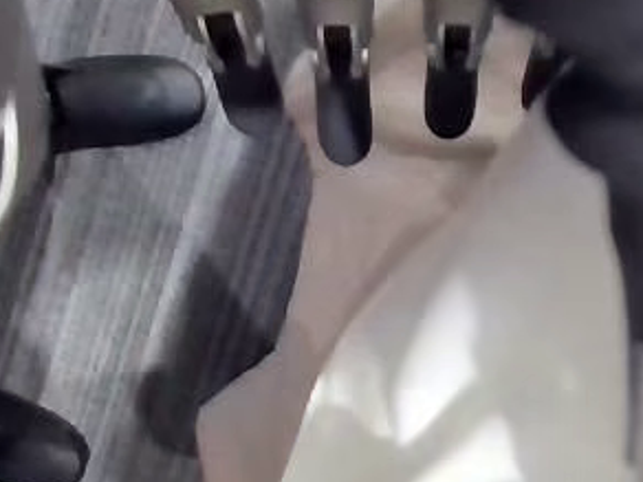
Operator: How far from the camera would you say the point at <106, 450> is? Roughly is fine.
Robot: around 68 cm
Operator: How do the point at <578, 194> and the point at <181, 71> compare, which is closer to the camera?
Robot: the point at <578, 194>
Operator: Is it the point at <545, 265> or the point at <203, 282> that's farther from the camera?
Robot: the point at <203, 282>
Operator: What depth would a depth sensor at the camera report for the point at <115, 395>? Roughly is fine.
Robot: around 67 cm
